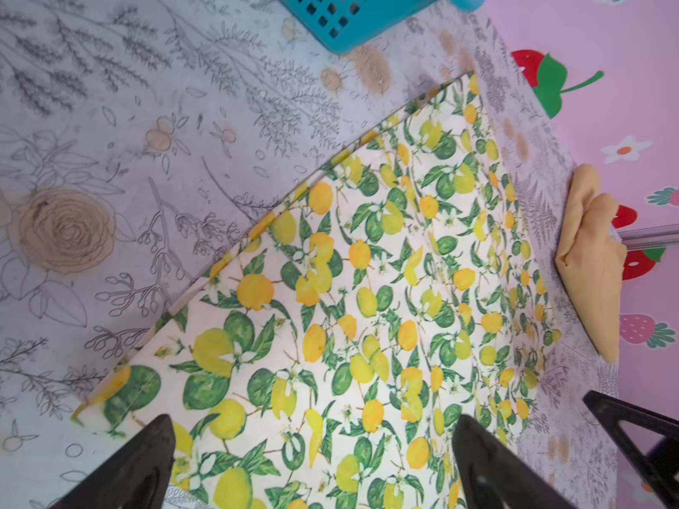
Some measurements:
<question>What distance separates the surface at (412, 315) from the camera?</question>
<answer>~10.5 inches</answer>
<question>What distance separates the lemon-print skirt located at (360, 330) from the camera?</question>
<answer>~9.1 inches</answer>
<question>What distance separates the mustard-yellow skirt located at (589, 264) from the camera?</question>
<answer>~18.1 inches</answer>
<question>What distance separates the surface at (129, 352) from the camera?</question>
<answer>~5.5 inches</answer>
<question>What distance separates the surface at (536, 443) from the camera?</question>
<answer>~14.9 inches</answer>
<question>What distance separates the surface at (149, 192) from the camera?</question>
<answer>~6.0 inches</answer>
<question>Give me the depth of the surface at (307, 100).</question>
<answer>~8.9 inches</answer>
